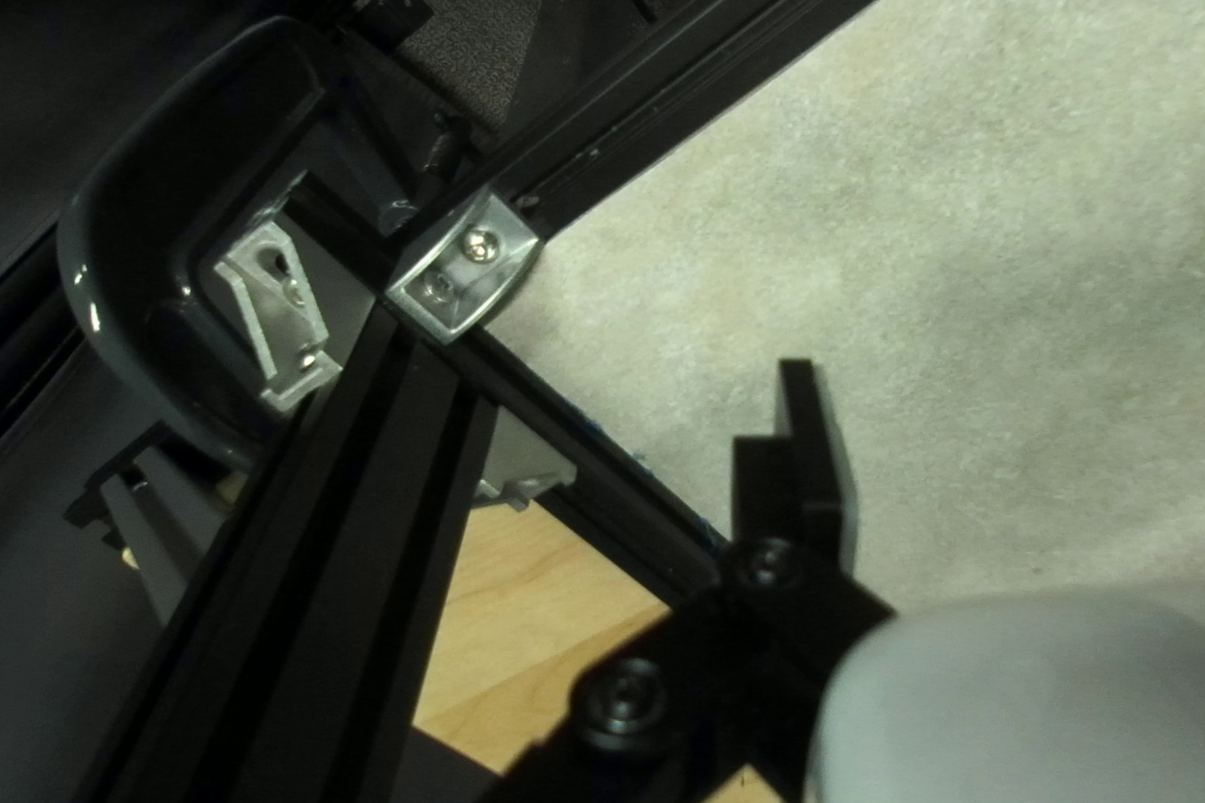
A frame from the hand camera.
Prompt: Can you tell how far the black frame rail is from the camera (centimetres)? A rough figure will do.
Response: 21 cm

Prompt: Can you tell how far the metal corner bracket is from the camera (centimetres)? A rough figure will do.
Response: 23 cm

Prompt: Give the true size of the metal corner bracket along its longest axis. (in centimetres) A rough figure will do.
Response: 3 cm

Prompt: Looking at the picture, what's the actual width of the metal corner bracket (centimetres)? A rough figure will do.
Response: 2 cm

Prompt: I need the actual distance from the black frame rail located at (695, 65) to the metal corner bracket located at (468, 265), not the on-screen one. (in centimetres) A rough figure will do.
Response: 7 cm

